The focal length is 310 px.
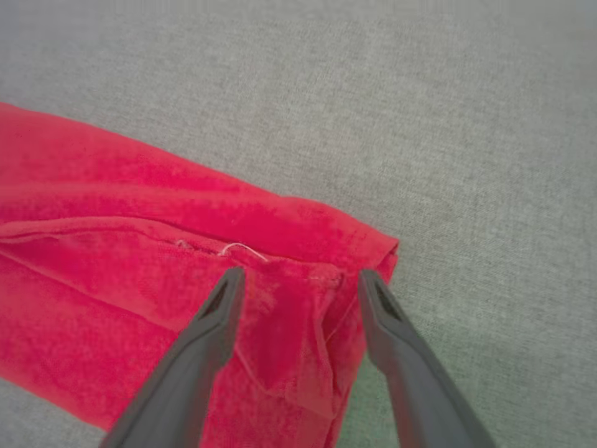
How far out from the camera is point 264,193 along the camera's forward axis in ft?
0.493

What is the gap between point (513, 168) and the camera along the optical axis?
161 mm

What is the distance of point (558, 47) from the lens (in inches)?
7.89

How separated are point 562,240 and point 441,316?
0.074 meters

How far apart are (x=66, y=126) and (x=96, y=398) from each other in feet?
0.451

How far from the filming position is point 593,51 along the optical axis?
200mm

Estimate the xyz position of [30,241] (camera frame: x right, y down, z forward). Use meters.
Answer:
(-0.127, 0.008, 0.142)

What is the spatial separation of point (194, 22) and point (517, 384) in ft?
0.906

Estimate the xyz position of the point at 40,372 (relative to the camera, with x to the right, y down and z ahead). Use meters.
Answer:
(-0.116, 0.067, 0.133)

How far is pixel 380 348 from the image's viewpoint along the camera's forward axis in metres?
0.082

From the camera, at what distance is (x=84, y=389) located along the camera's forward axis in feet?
0.427

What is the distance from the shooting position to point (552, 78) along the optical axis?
0.618 feet

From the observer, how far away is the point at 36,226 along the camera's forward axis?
0.139 metres

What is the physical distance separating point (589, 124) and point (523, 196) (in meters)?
0.074

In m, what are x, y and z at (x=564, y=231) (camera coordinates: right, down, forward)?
(0.131, 0.004, 0.149)

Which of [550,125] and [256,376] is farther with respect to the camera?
[550,125]

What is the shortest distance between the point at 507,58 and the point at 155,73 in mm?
226

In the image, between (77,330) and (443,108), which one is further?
(443,108)

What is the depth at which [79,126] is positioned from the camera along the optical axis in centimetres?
16.1

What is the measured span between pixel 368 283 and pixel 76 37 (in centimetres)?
25.6

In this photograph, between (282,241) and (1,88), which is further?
(1,88)
